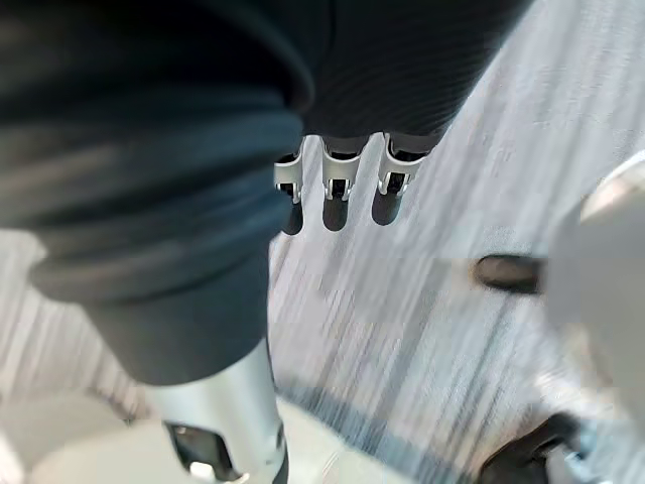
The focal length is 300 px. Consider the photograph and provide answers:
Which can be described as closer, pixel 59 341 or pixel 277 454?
pixel 277 454

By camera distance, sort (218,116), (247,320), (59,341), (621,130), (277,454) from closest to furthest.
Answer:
(218,116), (247,320), (277,454), (621,130), (59,341)

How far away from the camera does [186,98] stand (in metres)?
0.043

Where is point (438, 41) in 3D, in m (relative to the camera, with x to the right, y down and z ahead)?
(0.024, -0.041, 0.059)

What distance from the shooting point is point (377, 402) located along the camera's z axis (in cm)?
57.0

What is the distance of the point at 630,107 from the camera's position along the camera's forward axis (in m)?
0.458

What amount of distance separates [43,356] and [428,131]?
1.319m

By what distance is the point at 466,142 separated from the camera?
0.541 m

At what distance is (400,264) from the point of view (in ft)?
1.873

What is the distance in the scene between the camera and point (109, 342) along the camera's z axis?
0.062 metres

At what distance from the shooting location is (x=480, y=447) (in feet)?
1.689

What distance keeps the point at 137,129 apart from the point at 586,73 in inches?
27.40

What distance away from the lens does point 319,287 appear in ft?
2.048

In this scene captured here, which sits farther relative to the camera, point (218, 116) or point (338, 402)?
point (338, 402)

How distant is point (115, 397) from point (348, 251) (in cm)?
75.9

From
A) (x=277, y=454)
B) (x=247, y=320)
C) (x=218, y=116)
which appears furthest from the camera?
(x=277, y=454)

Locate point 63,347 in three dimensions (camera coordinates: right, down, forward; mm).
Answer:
(-780, 288, 927)

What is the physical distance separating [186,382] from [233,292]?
2.2cm

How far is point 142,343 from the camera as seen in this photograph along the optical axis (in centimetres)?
6.0

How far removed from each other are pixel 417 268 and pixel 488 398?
247mm

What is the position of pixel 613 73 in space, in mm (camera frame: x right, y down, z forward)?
(473, -289, 469)

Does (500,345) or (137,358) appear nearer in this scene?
(137,358)

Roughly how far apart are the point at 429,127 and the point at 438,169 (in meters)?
0.518
